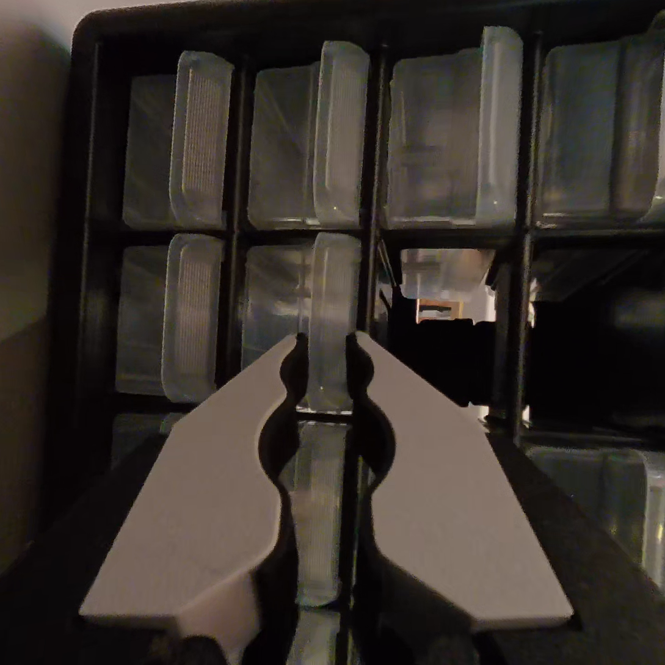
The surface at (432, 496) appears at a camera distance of 3.1 inches.
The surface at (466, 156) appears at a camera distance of 6.2 inches.
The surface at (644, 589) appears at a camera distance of 2.5 inches.
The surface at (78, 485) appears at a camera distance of 6.2 inches.
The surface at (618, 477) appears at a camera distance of 5.2 inches.
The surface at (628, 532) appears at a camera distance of 5.0 inches.
